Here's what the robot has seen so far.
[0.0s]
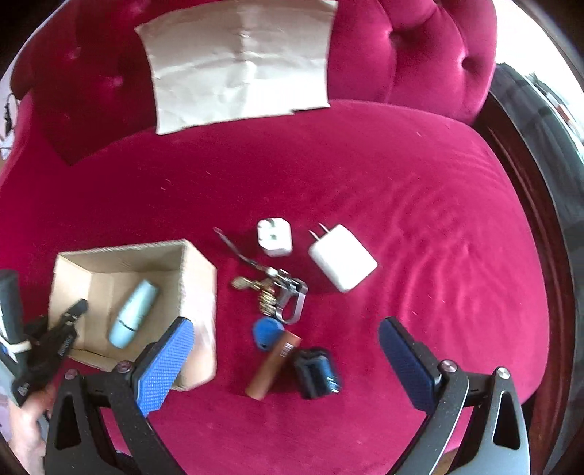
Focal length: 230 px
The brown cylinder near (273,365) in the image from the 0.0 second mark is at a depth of 0.181 m.
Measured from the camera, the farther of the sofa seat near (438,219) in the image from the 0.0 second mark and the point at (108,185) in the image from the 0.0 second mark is the point at (108,185) in the image from the 0.0 second mark.
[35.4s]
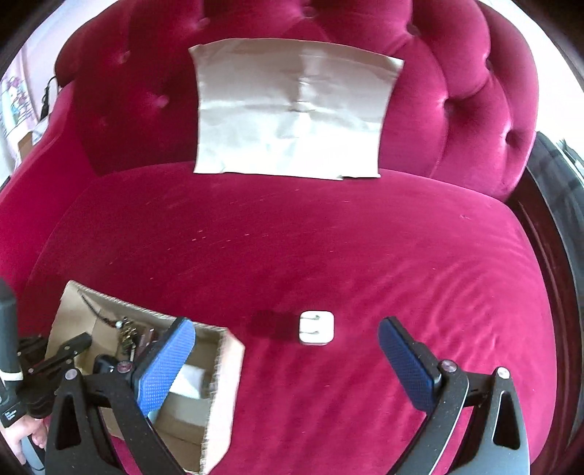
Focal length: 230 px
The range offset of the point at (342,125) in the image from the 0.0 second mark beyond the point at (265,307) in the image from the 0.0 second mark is 0.087 m.
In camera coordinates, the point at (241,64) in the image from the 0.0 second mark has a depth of 0.266 m.
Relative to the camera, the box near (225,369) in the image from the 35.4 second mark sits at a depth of 0.138 m.
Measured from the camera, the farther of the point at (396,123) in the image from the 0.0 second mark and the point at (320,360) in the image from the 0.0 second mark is the point at (396,123) in the image from the 0.0 second mark.
